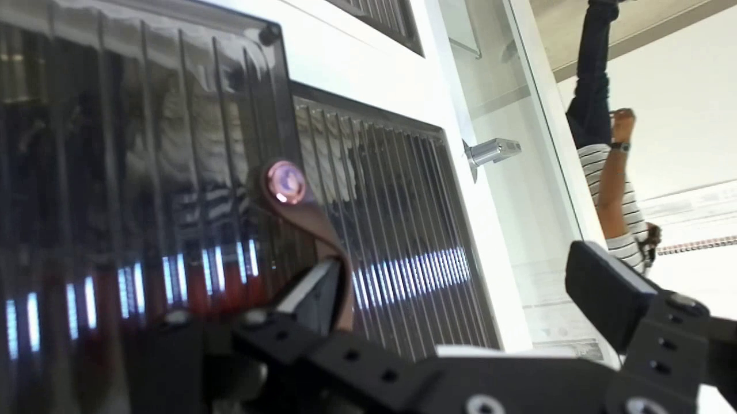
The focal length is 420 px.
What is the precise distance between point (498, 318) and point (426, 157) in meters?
0.13

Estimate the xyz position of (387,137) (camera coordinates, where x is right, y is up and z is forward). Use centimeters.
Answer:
(1.1, 4.6, 27.3)

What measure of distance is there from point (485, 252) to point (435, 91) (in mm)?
134

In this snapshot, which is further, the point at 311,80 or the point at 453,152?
the point at 453,152

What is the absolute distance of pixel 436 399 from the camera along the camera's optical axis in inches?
2.90

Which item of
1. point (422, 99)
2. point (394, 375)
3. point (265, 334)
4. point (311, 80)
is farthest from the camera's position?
point (422, 99)

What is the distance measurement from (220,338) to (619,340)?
4.58 inches

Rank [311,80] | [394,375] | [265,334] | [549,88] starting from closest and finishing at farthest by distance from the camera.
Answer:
[394,375] → [265,334] → [311,80] → [549,88]

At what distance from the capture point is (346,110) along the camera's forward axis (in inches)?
9.84

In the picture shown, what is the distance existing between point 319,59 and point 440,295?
0.16 m

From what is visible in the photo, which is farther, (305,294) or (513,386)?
(305,294)

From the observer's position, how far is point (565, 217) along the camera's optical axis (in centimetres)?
120.8

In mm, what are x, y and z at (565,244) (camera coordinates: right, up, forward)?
(563, -103, 1216)

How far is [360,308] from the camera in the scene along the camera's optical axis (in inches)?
8.23

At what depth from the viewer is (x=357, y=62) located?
0.27m

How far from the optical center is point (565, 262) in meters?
1.22

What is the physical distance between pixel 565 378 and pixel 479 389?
0.03 meters

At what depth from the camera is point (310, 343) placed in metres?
0.10

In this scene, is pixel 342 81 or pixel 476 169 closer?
pixel 342 81

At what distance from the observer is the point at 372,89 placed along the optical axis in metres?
0.28

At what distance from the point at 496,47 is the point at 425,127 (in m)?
1.11

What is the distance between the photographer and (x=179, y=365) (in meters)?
0.09

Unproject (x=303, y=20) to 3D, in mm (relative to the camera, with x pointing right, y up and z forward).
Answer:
(-38, 109, 245)
